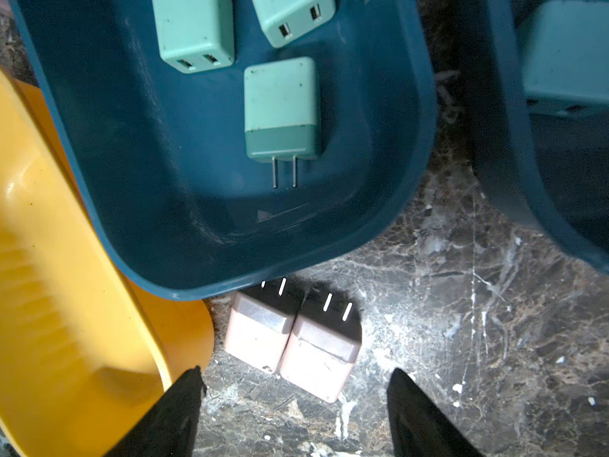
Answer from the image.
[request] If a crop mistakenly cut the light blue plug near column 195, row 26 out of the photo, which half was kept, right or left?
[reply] right
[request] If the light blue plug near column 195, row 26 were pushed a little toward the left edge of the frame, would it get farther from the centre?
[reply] yes
